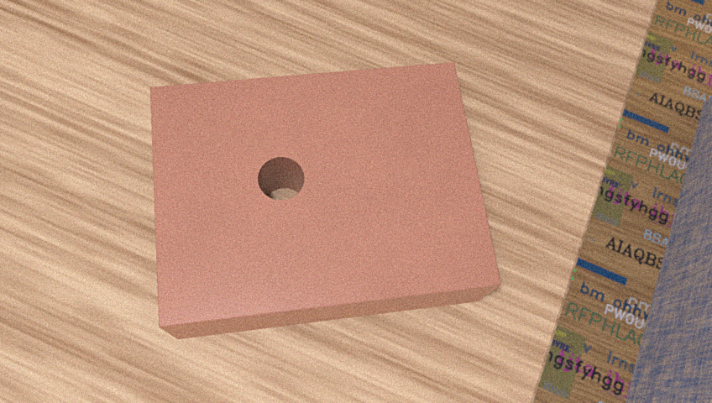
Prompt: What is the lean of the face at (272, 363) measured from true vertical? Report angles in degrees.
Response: 90 degrees

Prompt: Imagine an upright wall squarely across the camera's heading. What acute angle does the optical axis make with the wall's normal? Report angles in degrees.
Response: 70 degrees

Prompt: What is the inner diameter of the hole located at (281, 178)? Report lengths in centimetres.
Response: 2.5 cm

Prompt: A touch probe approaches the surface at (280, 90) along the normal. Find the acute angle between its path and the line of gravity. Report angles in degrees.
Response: 0 degrees

